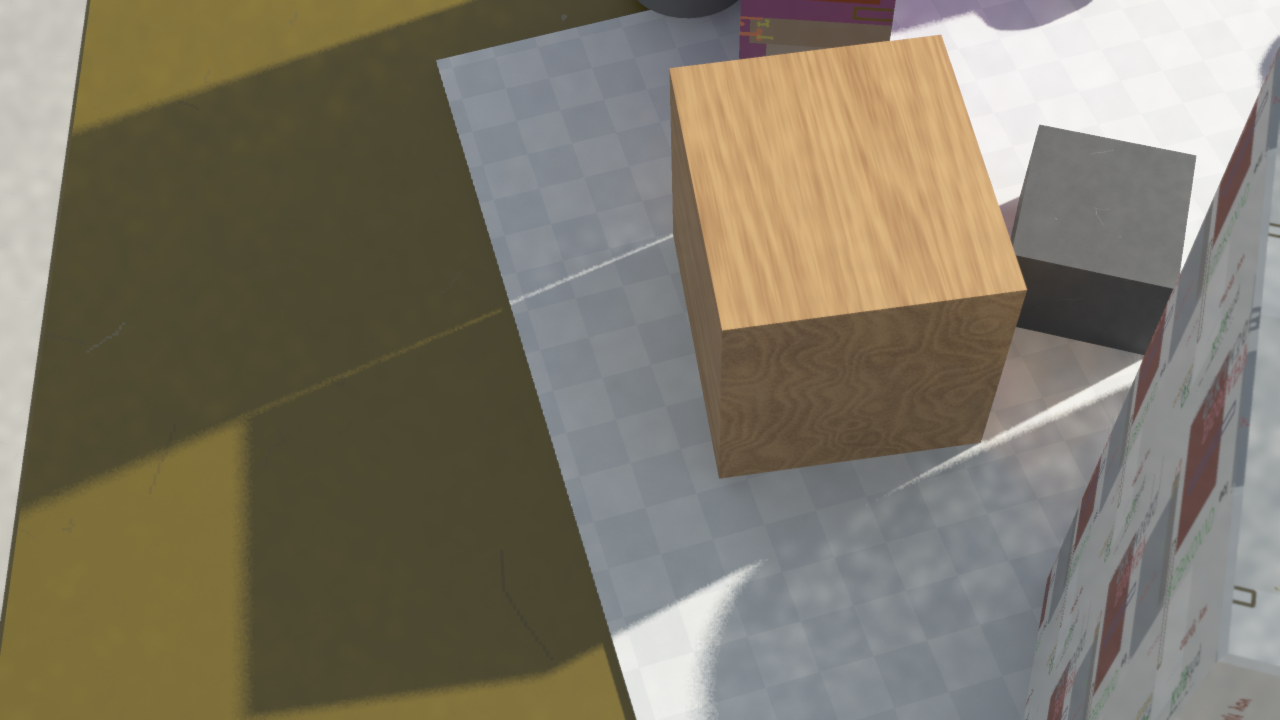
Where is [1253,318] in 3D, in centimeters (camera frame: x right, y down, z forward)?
(7.4, -0.5, 19.0)

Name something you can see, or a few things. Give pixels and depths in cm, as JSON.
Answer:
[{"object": "block", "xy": [838, 255], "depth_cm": 33.0}]

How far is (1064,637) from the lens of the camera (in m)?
0.301

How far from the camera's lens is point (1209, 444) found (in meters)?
0.199

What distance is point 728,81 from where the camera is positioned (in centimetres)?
35.8

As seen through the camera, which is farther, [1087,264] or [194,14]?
[194,14]

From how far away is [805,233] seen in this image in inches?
13.13

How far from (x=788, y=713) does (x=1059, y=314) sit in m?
0.120

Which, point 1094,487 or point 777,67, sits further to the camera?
point 777,67

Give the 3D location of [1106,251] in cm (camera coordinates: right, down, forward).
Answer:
(11.0, -2.6, 37.1)

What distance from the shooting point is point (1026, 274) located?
0.376 m

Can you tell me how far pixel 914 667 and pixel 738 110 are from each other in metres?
0.129

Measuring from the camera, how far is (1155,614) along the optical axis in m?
0.209

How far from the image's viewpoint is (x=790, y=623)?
1.160 ft

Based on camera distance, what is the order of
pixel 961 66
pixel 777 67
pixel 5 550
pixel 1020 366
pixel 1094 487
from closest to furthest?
pixel 1094 487 < pixel 777 67 < pixel 1020 366 < pixel 961 66 < pixel 5 550

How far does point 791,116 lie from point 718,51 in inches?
4.08

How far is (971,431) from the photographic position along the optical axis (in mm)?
372

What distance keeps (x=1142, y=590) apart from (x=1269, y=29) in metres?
0.277
